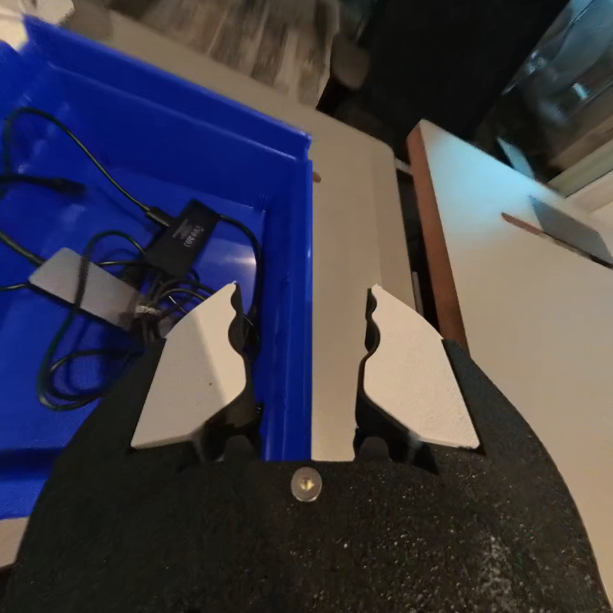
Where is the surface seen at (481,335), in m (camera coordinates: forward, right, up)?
(0.293, 0.200, -0.033)

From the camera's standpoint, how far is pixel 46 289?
0.151 meters

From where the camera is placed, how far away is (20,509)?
12.5 centimetres

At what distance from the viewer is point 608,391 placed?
1.158 feet

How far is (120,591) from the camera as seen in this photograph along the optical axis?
0.121 feet

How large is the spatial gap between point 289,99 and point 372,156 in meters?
0.169

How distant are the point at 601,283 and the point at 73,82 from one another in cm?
80.7

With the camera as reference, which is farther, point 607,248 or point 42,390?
point 607,248

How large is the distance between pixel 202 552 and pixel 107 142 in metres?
0.329

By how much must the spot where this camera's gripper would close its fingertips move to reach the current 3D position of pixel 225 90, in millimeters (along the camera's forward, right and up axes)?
(236, -120, 308)

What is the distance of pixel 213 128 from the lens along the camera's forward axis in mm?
235

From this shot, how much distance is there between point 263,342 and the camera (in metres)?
0.227

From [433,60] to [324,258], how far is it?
83.7 cm

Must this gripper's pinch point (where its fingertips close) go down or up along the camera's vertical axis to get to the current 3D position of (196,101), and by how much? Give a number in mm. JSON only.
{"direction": "up", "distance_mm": 163}

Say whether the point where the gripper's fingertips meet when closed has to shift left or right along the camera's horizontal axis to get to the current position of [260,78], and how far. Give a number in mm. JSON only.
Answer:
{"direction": "left", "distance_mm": 290}

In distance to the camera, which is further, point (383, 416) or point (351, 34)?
point (351, 34)

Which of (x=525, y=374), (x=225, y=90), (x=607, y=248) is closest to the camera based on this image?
(x=525, y=374)

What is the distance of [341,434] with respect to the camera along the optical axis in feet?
0.823

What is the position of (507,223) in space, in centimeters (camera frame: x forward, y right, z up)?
(42.9, 33.4, 13.8)

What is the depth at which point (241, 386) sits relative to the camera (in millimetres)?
72

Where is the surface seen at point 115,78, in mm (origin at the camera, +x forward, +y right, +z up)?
(203, -151, 180)

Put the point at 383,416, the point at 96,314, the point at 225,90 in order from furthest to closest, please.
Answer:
the point at 225,90, the point at 96,314, the point at 383,416

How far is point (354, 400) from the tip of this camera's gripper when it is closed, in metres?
0.174

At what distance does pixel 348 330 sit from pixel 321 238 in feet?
0.422

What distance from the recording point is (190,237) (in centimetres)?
23.1

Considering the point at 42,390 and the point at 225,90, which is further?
the point at 225,90

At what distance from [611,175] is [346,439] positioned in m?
4.094
